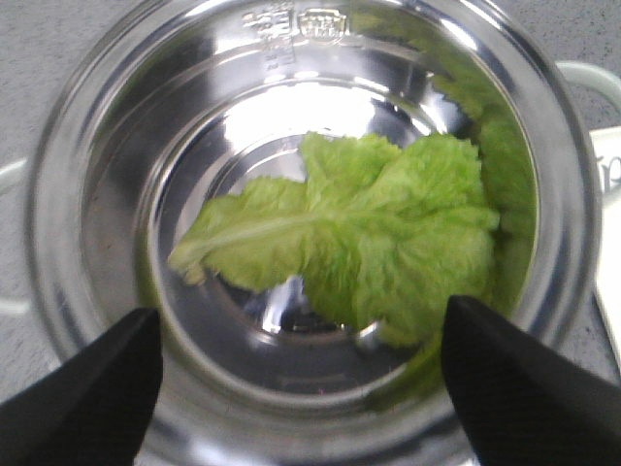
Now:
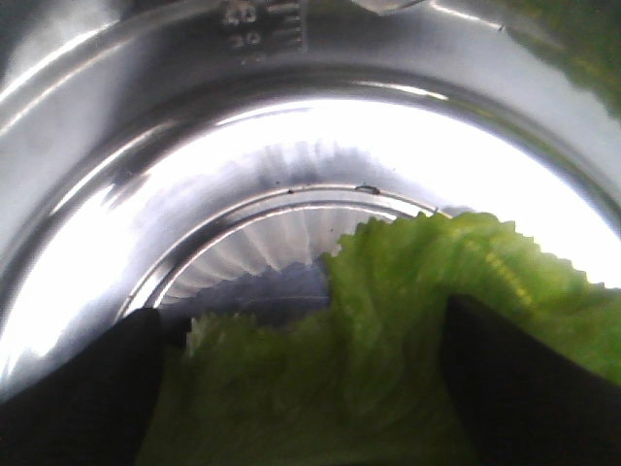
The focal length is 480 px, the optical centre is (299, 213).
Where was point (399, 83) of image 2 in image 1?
[329, 77]
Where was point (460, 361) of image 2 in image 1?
on the gripper
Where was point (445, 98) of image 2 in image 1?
[350, 83]
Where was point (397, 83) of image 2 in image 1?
[328, 78]
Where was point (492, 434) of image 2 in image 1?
on the gripper
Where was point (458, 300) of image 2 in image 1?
on the gripper
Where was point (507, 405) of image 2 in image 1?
on the gripper
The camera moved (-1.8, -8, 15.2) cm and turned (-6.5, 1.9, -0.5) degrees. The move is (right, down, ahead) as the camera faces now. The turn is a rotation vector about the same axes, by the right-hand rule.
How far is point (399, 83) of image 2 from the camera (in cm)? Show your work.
In image 1: (329, 77)
Lens distortion: small
With the camera's turn undone = (329, 77) rotated by (6.5, -1.9, 0.5) degrees = (315, 16)
Parallax in x = 315 - 399 = -84 px
Pixels from centre = 315 - 299 = 16 px
Depth = (focal length · move right - pixels from centre · move ahead) / parallax = (480 · (-1.8) - 16 · 15.2) / (-84) = (-864 - 243.2) / (-84) = -1107.2 / (-84) = 13.2 cm
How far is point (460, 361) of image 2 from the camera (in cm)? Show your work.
In image 1: it moves with the camera, so can't triangulate
Depth ≈ 10.7 cm
